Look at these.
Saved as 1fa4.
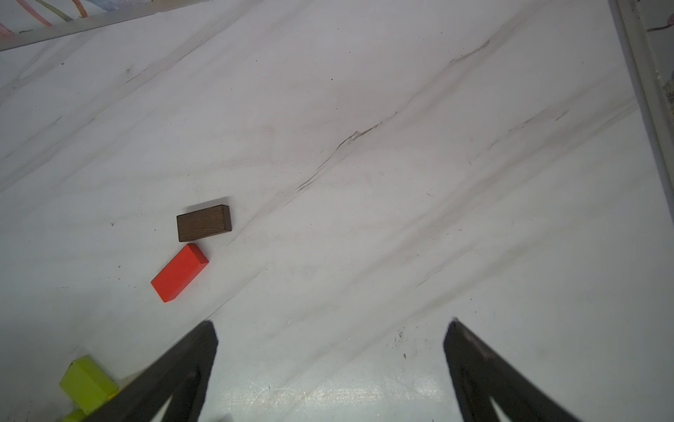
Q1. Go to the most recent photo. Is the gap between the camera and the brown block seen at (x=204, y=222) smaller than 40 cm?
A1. yes

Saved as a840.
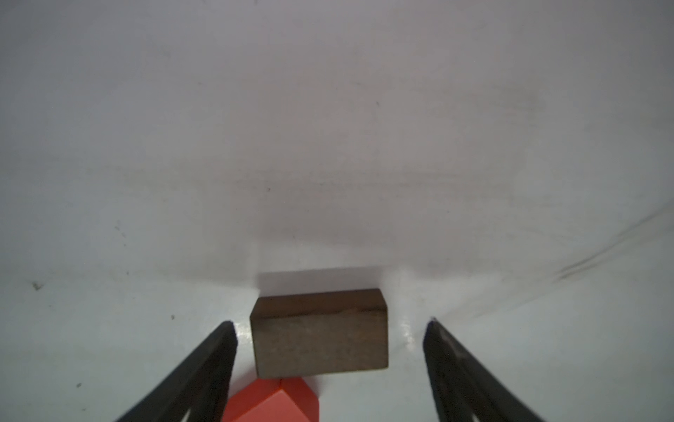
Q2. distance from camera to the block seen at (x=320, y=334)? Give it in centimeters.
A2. about 10.2 cm

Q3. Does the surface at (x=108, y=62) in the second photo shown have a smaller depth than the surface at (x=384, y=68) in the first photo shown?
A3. yes

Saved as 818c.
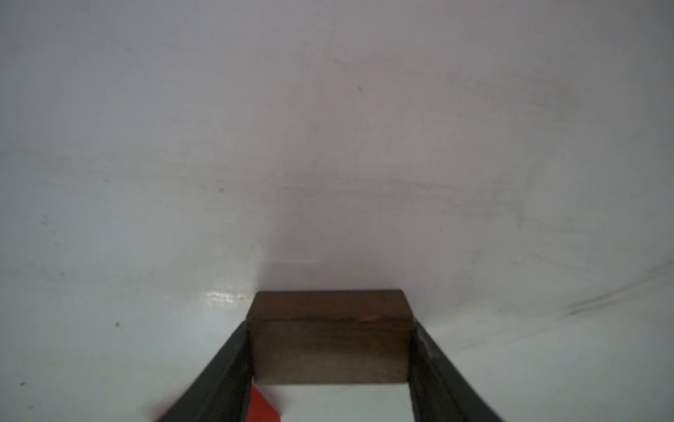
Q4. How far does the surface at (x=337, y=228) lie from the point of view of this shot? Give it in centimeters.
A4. about 8.9 cm

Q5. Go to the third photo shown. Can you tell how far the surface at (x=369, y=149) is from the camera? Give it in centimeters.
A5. about 8.1 cm

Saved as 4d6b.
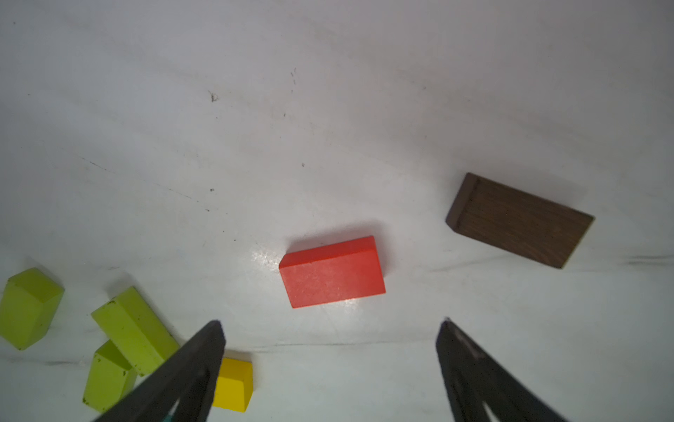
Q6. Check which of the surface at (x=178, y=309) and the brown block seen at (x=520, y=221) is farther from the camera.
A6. the surface at (x=178, y=309)

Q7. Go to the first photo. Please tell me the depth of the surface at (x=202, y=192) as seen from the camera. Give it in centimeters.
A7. about 29.5 cm

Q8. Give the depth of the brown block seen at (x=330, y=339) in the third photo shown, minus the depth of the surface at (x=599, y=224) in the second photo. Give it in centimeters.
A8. -2.6 cm

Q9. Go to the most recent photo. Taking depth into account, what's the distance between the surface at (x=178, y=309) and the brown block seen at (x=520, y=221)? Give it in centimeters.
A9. about 23.3 cm

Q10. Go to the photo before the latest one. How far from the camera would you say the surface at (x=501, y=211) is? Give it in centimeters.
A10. about 8.7 cm

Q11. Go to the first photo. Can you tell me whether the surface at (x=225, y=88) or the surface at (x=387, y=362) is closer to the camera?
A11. the surface at (x=387, y=362)

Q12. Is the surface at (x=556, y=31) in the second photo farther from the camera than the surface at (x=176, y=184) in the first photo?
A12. no

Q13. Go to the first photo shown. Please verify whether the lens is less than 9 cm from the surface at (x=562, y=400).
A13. no

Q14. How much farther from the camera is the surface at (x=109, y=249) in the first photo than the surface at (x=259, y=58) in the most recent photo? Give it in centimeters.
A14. 17.3 cm

